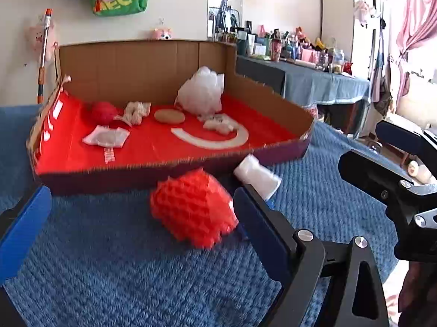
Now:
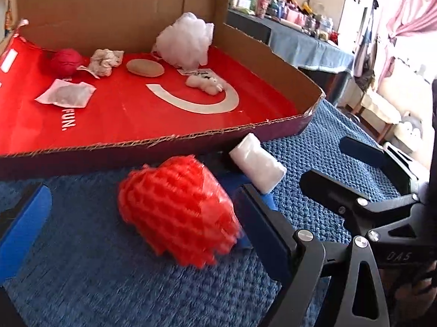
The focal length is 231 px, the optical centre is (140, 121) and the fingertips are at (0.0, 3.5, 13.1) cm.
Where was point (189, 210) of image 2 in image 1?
[198, 202]
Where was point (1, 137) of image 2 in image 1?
[58, 164]
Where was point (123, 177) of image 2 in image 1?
[153, 190]
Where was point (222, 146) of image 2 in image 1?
[229, 169]
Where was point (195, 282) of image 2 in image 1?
[208, 262]
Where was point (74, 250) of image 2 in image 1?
[114, 241]
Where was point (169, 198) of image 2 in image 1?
[185, 195]
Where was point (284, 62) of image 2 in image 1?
[283, 99]
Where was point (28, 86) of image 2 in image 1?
[74, 130]
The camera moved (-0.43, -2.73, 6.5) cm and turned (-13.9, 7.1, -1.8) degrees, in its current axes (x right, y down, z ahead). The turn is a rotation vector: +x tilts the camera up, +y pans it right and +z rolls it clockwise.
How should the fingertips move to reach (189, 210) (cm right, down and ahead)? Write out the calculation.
Same point in image 1: (198, 202)
Lens distortion: small
Corrected for the turn = (198, 202) rotated by (13.9, -7.1, 1.8) degrees = (164, 143)
Shift in y = 143 − 210 = -67 px
Pixels from centre = 143 − 121 = 22 px
Depth = (focal length × move down − pixels from centre × move ahead) / shift = (231 × (-2.73) − 22 × 6.5) / (-67) = (-630.63 − 143) / (-67) = -773.63 / (-67) = 11.5 cm
Right of the camera ≈ 2.6 cm
Down from the camera ≈ 4.8 cm
Offset = (right, down, depth) − fingertips = (2.6, 4.8, 11.5) − (0.0, 3.5, 13.1) = (2.6, 1.3, -1.6) cm
Would the fingertips close on that exact spot? maybe
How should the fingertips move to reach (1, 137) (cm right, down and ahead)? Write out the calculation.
Same point in image 1: (58, 164)
Lens distortion: significant, but it mostly cancels in the depth
Corrected for the turn = (58, 164) rotated by (13.9, -7.1, 1.8) degrees = (25, 105)
Shift in y = 105 − 137 = -32 px
Pixels from centre = 105 − 121 = -16 px
Depth = (focal length × move down − pixels from centre × move ahead) / shift = (231 × (-2.73) − (-16) × 6.5) / (-32) = (-630.63 − (-104)) / (-32) = -526.63 / (-32) = 16.5 cm
Right of the camera ≈ -11.5 cm
Down from the camera ≈ 1.4 cm
Offset = (right, down, depth) − fingertips = (-11.5, 1.4, 16.5) − (0.0, 3.5, 13.1) = (-11.5, -2.1, 3.4) cm
Would the fingertips close on that exact spot? no
